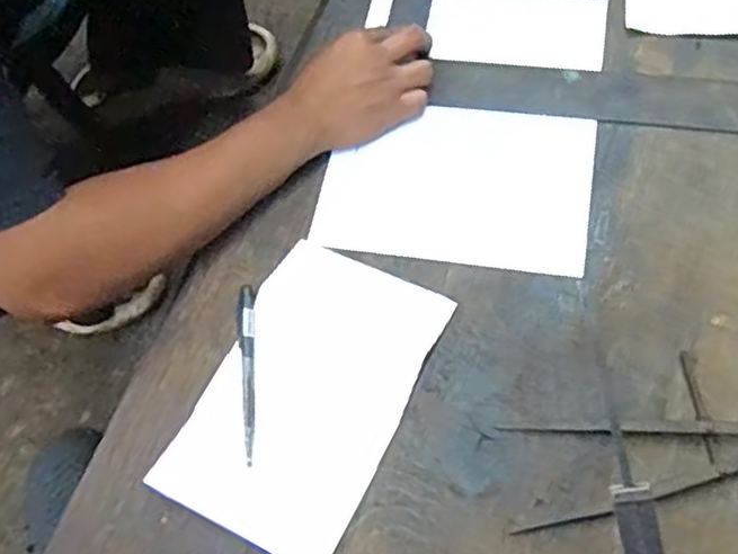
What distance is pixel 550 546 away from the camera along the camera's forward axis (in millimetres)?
489

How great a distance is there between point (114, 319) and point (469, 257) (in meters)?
0.491

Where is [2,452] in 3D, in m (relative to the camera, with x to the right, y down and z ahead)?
(-0.402, 0.192, 0.880)

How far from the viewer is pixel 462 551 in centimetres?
49.8

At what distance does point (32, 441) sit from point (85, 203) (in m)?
0.463

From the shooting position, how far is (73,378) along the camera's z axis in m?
0.911

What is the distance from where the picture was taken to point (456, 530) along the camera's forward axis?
1.651ft

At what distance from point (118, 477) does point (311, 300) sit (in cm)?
18.2

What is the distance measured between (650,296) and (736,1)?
0.297m

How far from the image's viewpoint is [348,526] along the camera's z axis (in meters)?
0.517

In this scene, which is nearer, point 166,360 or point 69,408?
point 166,360

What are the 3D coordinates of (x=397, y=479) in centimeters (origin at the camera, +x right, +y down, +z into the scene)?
(2.0, 13.7, 52.4)

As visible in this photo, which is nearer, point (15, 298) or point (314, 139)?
point (15, 298)

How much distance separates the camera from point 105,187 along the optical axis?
542mm

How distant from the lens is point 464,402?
0.540m

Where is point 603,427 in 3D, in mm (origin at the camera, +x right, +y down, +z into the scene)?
(161, 103, 516)

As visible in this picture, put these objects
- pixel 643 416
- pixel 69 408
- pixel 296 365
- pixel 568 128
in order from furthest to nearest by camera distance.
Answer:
pixel 69 408, pixel 568 128, pixel 296 365, pixel 643 416

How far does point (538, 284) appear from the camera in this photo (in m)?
0.570

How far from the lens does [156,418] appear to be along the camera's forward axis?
56.9cm

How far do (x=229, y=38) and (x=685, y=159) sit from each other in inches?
22.89

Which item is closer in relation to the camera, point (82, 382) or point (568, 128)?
point (568, 128)

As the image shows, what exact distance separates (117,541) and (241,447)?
3.95 inches

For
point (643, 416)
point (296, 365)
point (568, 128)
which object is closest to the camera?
point (643, 416)
